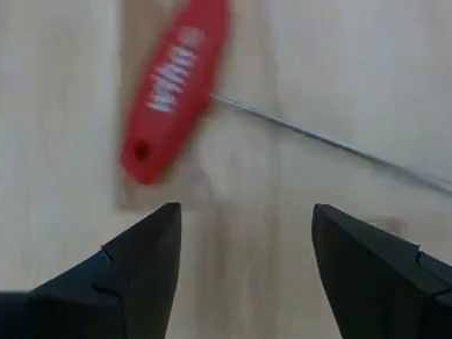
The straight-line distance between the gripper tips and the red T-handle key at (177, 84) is 5.5 centimeters.
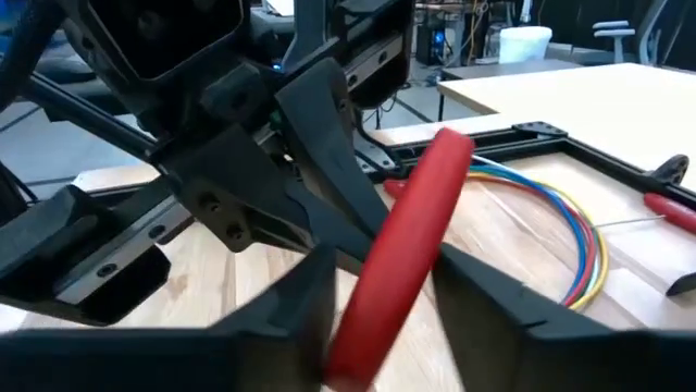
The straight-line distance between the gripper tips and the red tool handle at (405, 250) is 3.0 centimeters.
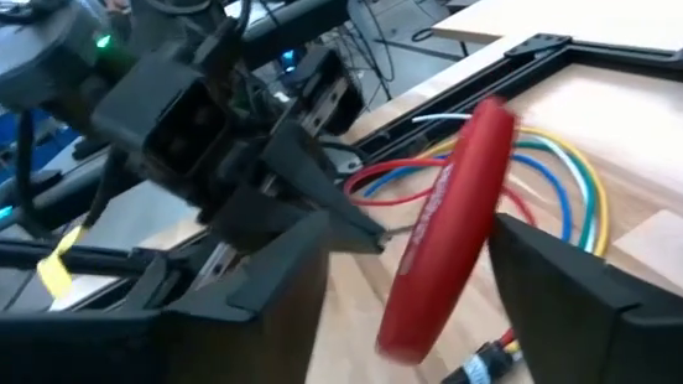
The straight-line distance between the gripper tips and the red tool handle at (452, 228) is 1.7 centimeters.
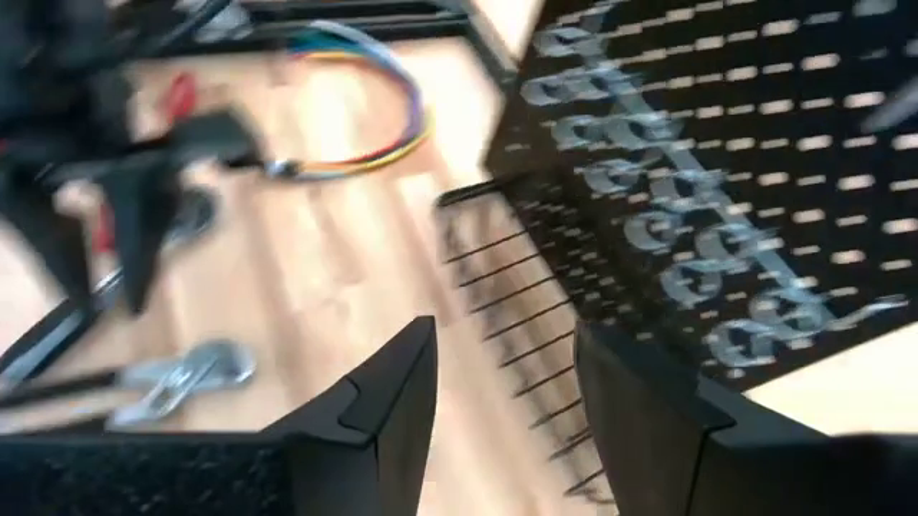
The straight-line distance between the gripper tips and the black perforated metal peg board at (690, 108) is 22.4 centimeters.
